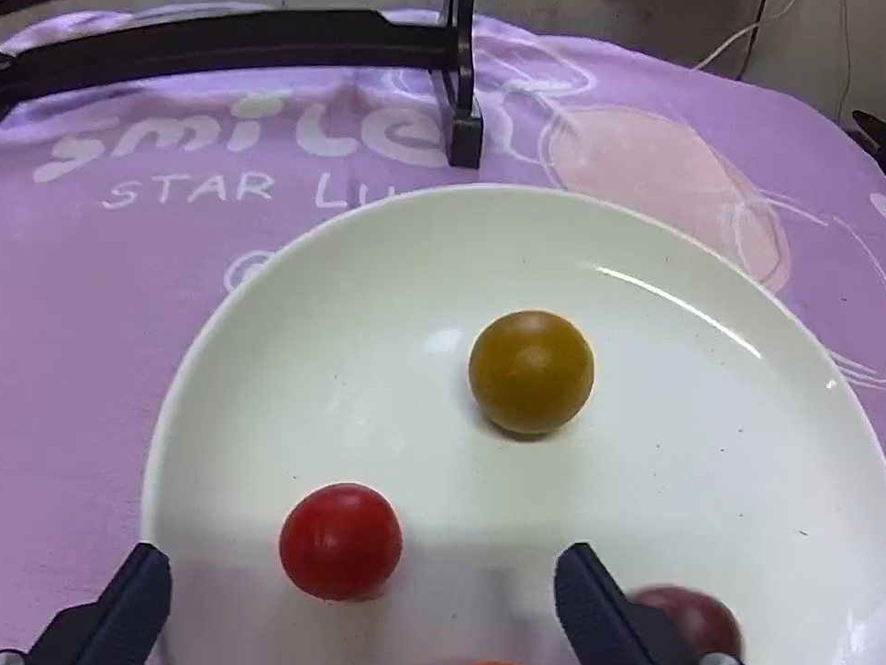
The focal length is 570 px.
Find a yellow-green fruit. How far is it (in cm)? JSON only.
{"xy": [531, 372], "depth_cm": 16.1}
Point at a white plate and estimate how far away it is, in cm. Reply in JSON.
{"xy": [783, 444], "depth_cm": 17.8}
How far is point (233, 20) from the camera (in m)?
0.282
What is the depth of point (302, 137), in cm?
28.2
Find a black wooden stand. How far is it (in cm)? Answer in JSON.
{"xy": [205, 40], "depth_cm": 28.9}
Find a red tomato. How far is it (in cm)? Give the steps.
Location: (340, 540)
Opposite edges: (299, 588), (383, 497)
Apparent span = √((383 − 299)² + (588 − 497)²) = 124 px
Real span ≈ 3.1 cm
Depth = focal length × real span ÷ apparent span = 570 × 3.1 ÷ 124 = 14.2 cm
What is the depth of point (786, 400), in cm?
18.3
